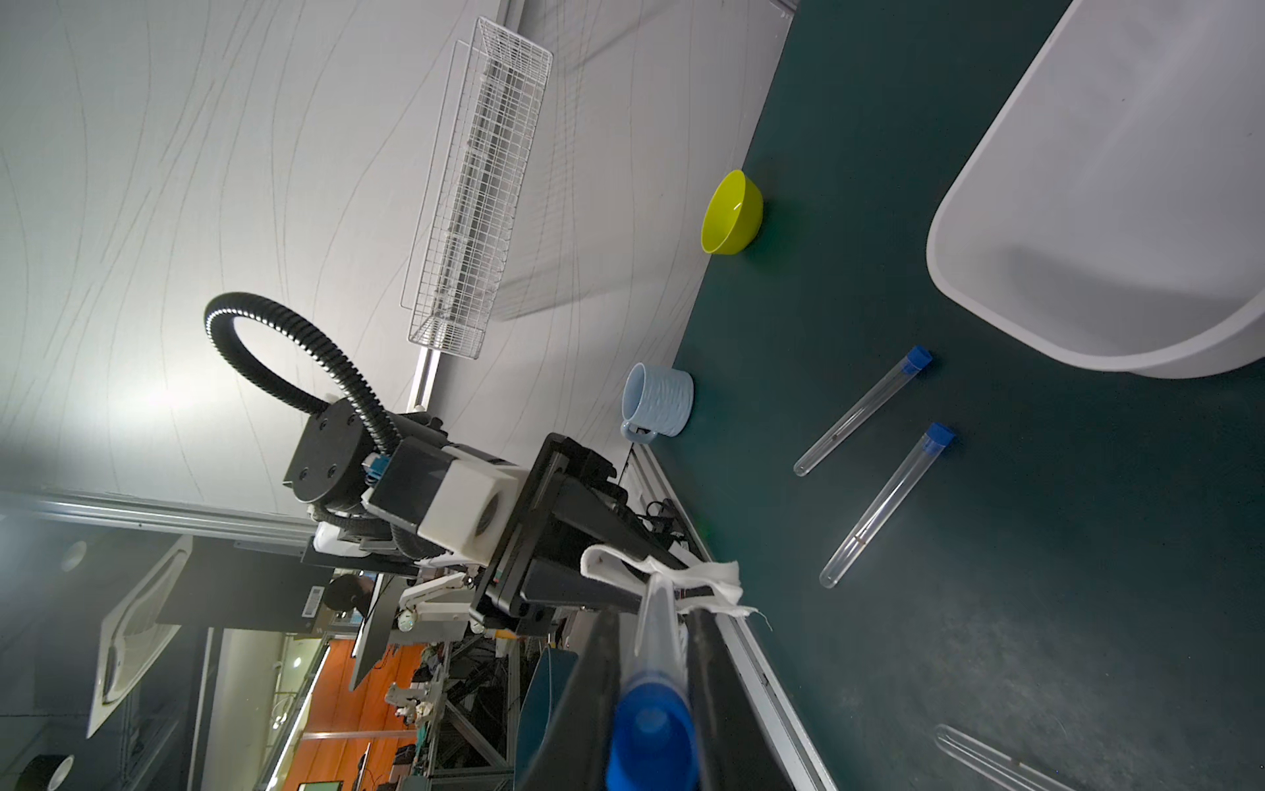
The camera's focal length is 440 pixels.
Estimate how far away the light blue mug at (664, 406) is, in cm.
69.5
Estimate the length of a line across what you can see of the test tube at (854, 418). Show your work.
True span ≈ 15.8 cm
Opposite edges: (796, 474), (926, 350)
Span in pixels = √((926 - 796)² + (474 - 350)²) = 180 px
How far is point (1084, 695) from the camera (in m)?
0.224
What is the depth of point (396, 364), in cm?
68.9
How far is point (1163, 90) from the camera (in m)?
0.253
